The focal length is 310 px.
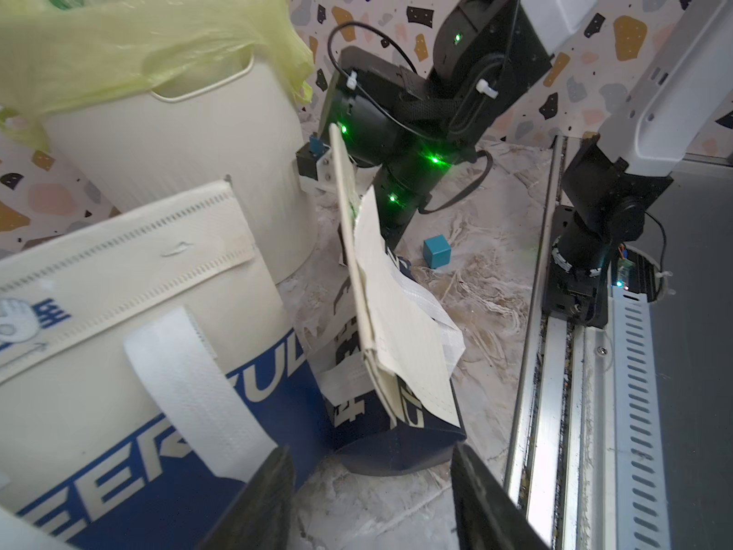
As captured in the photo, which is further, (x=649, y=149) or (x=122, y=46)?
(x=649, y=149)

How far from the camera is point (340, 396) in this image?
0.215 m

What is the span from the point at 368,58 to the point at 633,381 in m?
0.398

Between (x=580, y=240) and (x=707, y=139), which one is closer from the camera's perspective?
(x=580, y=240)

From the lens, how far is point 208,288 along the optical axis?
0.141 metres

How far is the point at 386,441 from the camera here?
19.5cm

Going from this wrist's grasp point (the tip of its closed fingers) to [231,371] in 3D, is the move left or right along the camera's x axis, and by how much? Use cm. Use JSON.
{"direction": "left", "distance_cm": 7.4}

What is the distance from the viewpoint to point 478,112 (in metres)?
0.241

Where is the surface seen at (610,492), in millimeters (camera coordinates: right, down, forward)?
(221, 184, 266)

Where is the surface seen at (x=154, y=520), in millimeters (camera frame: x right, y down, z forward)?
(-114, 123, 163)

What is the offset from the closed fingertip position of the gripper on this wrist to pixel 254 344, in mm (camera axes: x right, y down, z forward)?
(-61, -19, 71)

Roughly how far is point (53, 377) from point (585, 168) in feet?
1.442

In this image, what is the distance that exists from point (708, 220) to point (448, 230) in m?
0.391

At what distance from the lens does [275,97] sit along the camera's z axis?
0.308 metres

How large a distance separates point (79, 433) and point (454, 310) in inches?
13.87

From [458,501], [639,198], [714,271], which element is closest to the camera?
[458,501]

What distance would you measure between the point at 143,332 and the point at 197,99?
0.677 feet

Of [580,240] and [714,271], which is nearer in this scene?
[580,240]

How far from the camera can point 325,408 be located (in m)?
0.245

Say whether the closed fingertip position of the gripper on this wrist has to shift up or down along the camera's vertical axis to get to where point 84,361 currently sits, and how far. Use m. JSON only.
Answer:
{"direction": "up", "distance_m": 0.021}

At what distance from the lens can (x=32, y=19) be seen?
0.200 metres

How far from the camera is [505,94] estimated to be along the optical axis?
0.778 ft

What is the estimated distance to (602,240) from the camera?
34.9 cm

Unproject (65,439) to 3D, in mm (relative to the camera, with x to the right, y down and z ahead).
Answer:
(-127, 65, 131)

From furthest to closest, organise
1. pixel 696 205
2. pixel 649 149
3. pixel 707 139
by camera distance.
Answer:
pixel 707 139
pixel 696 205
pixel 649 149

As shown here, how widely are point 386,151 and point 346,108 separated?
0.046 metres

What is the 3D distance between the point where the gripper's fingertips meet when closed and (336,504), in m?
0.237
